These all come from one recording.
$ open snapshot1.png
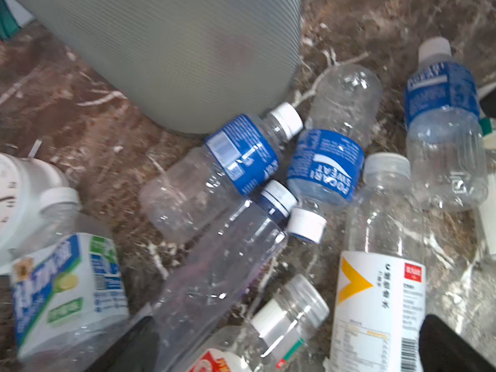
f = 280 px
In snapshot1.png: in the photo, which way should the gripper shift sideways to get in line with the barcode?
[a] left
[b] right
b
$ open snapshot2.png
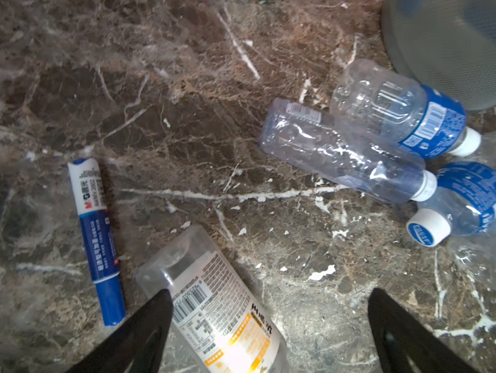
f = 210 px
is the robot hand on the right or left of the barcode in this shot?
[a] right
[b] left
b
